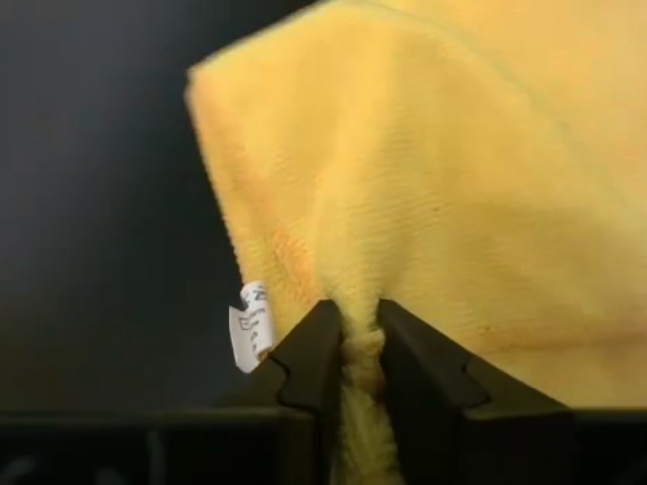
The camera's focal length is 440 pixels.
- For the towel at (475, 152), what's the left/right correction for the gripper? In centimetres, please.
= right by 3.3
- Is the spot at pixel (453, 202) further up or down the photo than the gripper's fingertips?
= up
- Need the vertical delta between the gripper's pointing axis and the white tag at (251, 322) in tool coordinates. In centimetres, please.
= down by 0.2
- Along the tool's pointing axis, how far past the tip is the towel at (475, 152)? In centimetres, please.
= 2.5
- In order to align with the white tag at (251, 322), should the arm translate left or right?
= left
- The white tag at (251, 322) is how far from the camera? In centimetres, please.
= 11.3
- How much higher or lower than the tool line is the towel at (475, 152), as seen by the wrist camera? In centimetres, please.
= up by 3.9
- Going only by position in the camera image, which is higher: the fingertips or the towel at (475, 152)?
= the towel at (475, 152)
